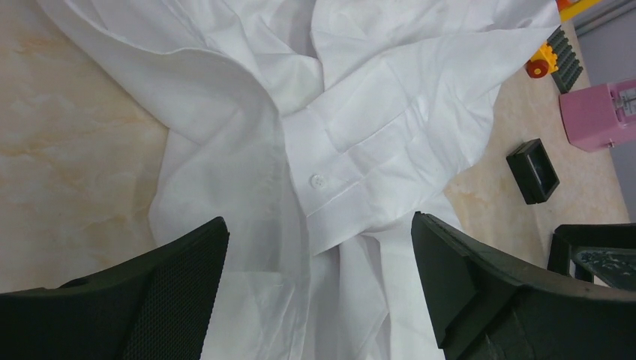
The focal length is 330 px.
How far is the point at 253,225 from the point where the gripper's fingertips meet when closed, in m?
0.047

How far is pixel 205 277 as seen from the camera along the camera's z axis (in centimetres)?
11.8

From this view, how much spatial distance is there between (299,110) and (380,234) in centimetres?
11.0

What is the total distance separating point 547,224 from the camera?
1.429 ft

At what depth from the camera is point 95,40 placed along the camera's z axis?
0.545ft

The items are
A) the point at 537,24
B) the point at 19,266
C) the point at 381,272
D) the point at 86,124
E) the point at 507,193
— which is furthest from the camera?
the point at 507,193

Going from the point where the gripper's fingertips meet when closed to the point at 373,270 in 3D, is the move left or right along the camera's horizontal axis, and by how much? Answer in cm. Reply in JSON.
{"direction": "right", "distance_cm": 3.3}

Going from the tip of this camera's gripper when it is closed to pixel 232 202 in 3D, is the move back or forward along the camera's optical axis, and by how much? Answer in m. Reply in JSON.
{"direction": "forward", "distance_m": 0.024}

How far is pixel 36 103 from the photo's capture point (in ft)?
0.555

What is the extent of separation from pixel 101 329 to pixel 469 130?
0.357 meters

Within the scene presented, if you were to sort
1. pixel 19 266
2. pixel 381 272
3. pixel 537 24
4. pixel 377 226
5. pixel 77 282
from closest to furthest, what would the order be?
pixel 77 282
pixel 19 266
pixel 381 272
pixel 377 226
pixel 537 24

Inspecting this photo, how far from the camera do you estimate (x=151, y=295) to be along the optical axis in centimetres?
8.1

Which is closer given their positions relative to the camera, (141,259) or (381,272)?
(141,259)

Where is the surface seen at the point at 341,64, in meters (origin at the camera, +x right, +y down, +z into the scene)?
(0.014, -0.089, 0.247)

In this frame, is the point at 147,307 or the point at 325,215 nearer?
the point at 147,307

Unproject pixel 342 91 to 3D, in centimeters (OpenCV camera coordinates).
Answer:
(1.5, -6.8, 24.7)

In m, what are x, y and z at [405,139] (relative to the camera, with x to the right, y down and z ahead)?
(0.067, -0.033, 0.265)

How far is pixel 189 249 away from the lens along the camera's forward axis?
104 millimetres

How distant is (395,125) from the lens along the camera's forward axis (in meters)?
0.261

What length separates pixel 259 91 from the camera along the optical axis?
15.8 centimetres

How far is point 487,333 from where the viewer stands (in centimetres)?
8.4

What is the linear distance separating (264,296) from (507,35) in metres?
0.321

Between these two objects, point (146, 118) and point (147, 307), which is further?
point (146, 118)

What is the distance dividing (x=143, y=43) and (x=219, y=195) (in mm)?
85

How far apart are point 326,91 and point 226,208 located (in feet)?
0.395

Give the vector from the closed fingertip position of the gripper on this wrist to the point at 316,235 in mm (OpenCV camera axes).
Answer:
(-5, 18, 70)

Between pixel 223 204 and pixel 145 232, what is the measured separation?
0.052 meters
